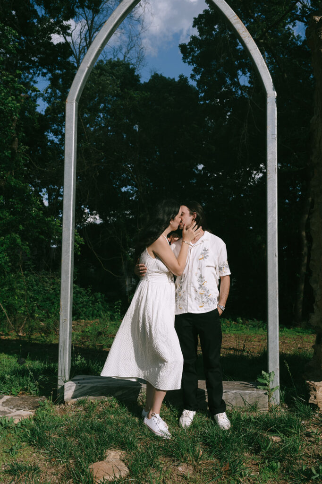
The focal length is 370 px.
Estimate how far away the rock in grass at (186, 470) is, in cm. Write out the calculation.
Opposite edges: (177, 469), (193, 469)
Actual size ≈ 10.4 cm
Size in the image = 193 - 177 = 16 px
Depth = focal length × actual size / size in the image = 370 × 10.4 / 16 = 240.5 cm
